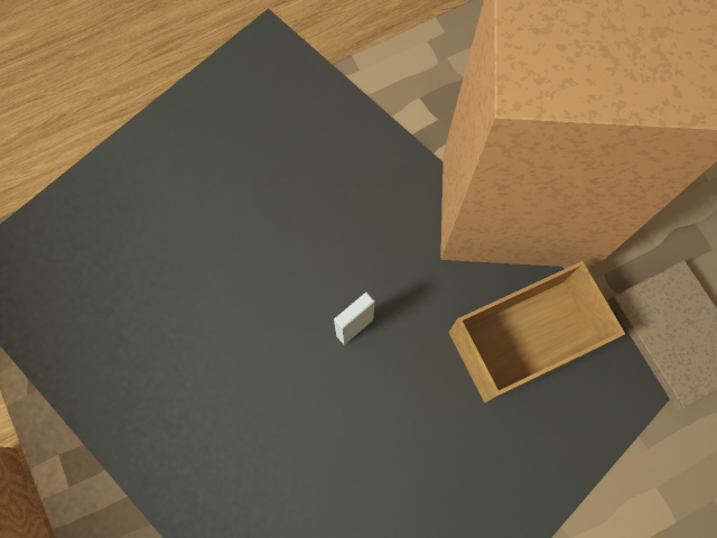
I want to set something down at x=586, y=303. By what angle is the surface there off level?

90 degrees

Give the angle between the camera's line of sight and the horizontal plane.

73 degrees

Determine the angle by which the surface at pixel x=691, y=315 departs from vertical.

90 degrees

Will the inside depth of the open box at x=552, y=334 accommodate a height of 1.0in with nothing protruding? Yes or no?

Yes

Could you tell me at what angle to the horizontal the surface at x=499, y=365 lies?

0 degrees

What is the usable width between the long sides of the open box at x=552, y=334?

1.9in

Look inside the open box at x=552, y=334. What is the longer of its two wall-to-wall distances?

3.5in

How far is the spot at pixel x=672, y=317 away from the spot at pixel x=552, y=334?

3.2in

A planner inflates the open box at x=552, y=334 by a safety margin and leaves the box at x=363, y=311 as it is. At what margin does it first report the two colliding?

2.1in

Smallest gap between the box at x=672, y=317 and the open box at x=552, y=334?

0.8in

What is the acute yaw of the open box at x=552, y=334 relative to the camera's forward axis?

65 degrees

